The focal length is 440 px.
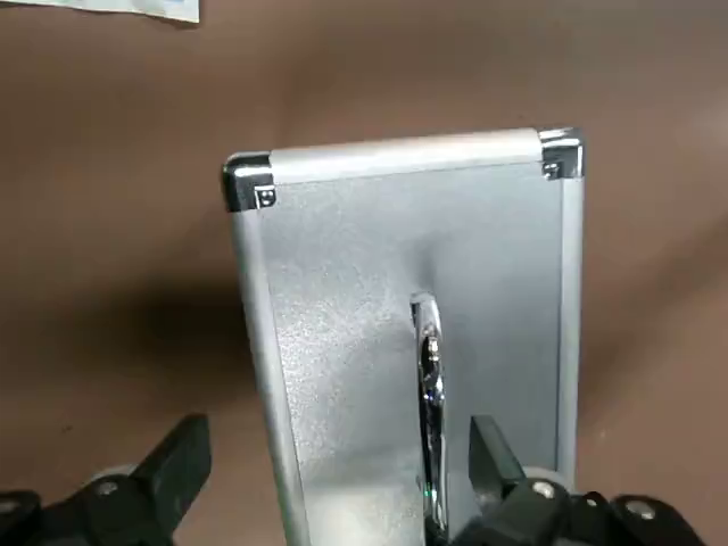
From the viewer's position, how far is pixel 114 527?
0.079 meters

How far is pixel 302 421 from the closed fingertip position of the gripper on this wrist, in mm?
62

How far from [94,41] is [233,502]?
0.381 m

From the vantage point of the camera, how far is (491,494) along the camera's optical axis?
112mm

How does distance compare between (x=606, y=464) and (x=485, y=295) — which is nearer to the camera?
(x=485, y=295)

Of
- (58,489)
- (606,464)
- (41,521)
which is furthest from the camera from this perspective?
(606,464)

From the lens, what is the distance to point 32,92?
0.983ft

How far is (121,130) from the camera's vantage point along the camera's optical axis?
310 millimetres

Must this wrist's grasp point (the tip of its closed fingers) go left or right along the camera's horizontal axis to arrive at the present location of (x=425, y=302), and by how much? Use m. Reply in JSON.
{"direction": "right", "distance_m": 0.035}

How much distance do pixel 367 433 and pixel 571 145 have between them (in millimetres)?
162

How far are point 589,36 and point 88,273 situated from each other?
1.367 ft

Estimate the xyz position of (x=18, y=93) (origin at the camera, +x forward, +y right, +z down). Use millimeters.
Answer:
(299, -237, -127)

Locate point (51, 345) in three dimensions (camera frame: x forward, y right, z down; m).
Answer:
(0.344, -0.247, 0.052)

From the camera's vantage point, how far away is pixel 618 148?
0.348 meters

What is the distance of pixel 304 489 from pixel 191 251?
0.199 meters

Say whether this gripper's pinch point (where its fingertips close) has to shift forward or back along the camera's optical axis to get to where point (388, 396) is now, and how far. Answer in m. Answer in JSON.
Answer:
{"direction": "forward", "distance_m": 0.057}

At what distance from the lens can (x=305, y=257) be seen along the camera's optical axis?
7.47 inches

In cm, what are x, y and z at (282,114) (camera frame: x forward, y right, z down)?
(31.8, -6.0, -11.9)

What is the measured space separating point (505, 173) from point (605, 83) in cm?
21.8

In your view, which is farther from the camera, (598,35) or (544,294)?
(598,35)

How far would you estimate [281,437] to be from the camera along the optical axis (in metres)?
0.212

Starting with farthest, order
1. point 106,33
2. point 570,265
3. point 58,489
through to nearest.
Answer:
point 58,489 → point 106,33 → point 570,265

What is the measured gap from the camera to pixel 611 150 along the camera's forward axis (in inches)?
13.69

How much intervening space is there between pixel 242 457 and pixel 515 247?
308 millimetres

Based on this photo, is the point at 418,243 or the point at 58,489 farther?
the point at 58,489

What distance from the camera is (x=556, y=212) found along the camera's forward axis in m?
0.195

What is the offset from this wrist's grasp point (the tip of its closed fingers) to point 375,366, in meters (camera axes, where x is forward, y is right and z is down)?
(0.052, 0.013, -0.009)
